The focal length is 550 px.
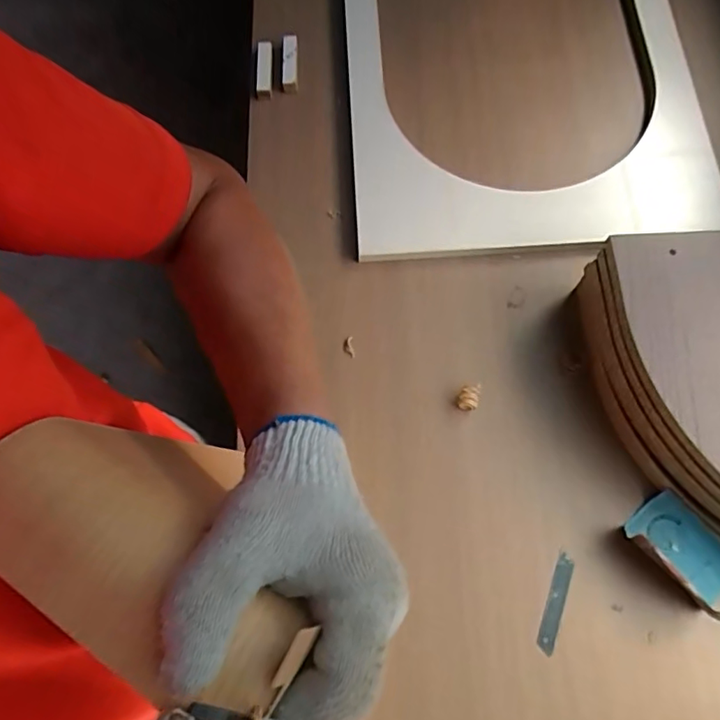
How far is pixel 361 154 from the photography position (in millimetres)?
812

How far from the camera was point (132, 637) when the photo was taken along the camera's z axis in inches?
8.54

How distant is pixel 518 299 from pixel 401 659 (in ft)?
1.444

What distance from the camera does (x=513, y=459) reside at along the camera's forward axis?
0.640m

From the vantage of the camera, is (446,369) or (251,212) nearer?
(251,212)

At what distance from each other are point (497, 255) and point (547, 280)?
7.1 centimetres

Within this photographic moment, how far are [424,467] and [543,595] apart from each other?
18.5 centimetres

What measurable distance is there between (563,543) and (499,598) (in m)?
0.092

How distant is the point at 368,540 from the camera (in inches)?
9.31

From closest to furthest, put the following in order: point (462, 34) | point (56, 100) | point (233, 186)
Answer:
1. point (56, 100)
2. point (233, 186)
3. point (462, 34)

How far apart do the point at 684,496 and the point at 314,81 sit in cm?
78.4

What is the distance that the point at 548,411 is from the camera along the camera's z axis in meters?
0.654

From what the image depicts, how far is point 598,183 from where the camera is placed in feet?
2.296

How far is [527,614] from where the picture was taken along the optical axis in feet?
1.909

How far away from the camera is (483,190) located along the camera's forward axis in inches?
28.53

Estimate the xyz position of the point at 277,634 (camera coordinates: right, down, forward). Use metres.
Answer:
(-0.033, 0.110, 0.220)

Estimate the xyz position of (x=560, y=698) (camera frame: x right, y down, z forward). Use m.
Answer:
(0.203, 0.342, 0.554)

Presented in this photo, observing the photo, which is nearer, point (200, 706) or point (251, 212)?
point (200, 706)

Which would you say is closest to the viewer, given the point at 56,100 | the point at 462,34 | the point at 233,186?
the point at 56,100

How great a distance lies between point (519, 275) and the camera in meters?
0.700

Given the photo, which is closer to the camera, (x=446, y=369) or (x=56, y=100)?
(x=56, y=100)

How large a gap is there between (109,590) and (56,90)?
24.0cm

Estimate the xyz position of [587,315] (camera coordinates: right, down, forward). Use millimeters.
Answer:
(271, -54, 654)
